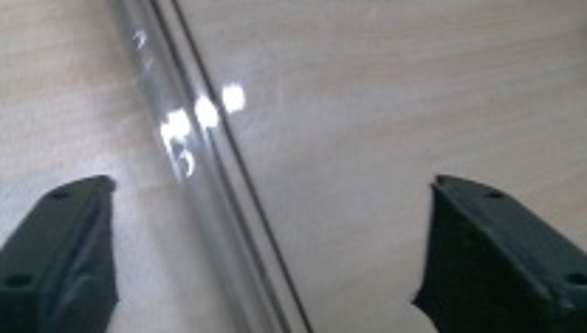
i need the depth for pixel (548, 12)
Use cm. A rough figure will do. Its depth is about 19 centimeters.
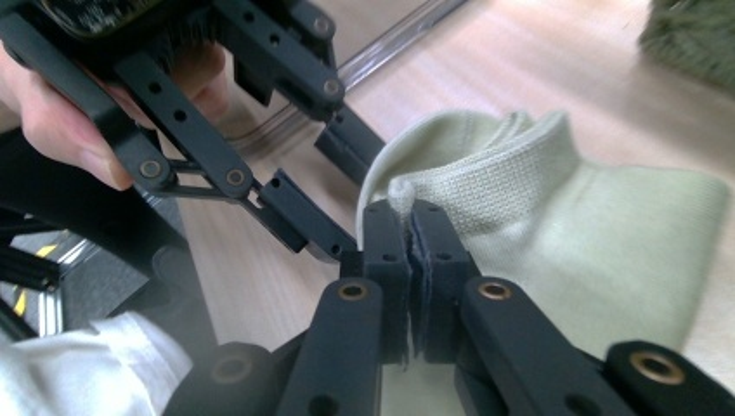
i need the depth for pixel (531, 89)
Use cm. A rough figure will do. Its depth is about 16 centimeters.
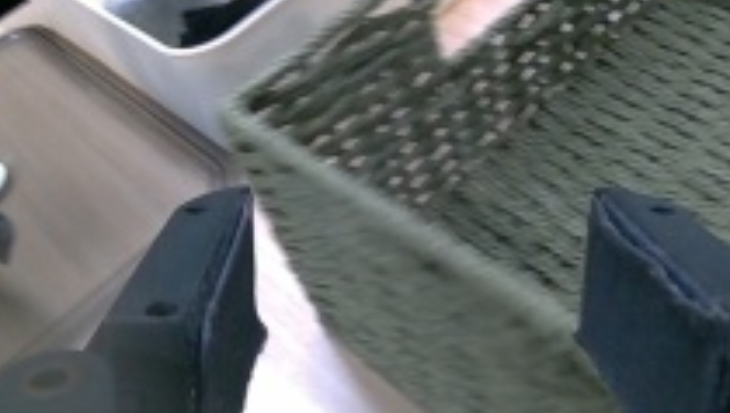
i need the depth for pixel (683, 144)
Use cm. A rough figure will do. Its depth is about 32 centimeters.
